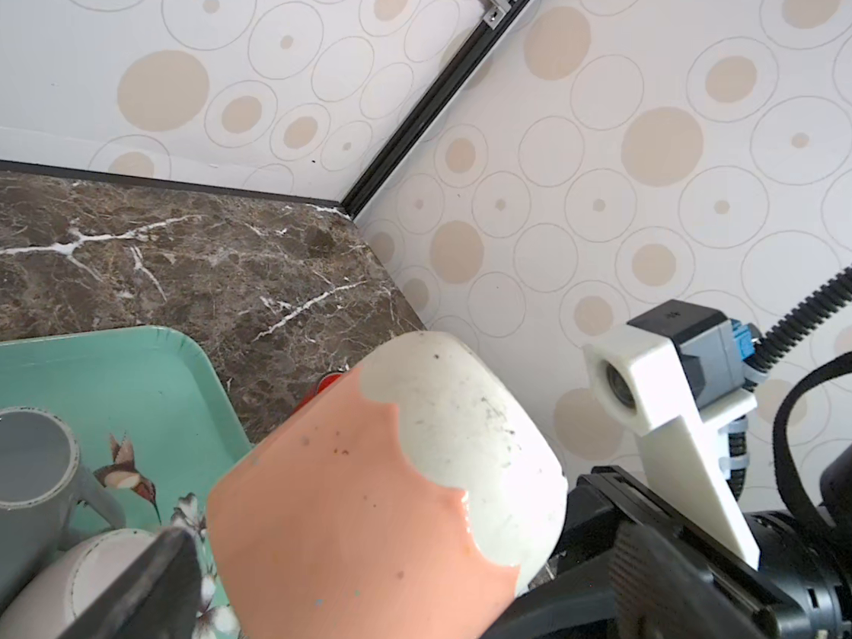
The orange mug is located 4.7cm from the end effector's fingertips.
